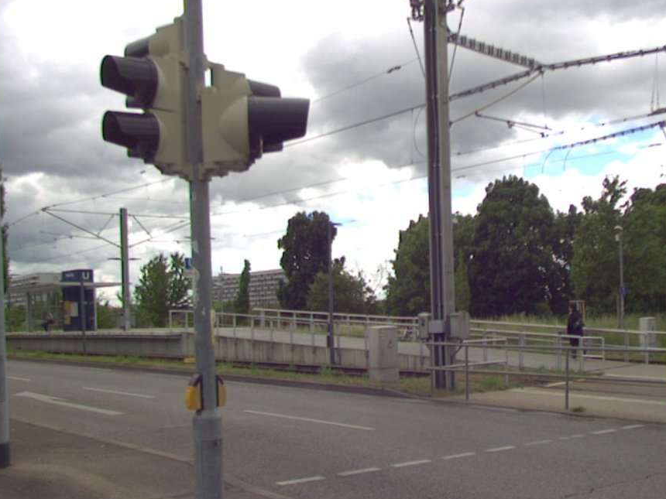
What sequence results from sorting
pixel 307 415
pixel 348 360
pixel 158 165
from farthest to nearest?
pixel 348 360 > pixel 307 415 > pixel 158 165

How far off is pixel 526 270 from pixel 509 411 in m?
37.8

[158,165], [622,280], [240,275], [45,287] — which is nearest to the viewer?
[158,165]

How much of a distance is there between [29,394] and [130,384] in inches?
110

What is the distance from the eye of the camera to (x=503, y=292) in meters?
51.8

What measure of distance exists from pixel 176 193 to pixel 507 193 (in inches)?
1985

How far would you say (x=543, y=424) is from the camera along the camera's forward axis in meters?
10.8

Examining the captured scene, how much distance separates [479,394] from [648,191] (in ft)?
125

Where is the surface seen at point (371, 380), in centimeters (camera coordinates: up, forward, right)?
(-269, 1620, 82)

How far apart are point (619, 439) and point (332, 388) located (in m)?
7.25

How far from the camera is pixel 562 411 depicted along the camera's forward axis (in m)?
11.9

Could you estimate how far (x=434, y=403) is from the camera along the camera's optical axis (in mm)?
13447

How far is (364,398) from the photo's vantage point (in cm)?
1439

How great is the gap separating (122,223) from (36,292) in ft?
39.4

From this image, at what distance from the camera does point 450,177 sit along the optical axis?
15263 millimetres

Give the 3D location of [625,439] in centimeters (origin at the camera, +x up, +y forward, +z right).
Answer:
(-232, 944, 368)

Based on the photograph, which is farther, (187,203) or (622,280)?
(622,280)

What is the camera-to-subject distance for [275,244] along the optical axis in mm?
68092

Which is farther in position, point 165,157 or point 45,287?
point 45,287

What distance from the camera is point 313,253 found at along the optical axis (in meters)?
66.9

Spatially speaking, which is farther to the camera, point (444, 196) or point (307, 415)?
point (444, 196)

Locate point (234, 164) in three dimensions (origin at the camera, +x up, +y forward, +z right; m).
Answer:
(0.46, 4.38, -0.55)

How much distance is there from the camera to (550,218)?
50473 mm
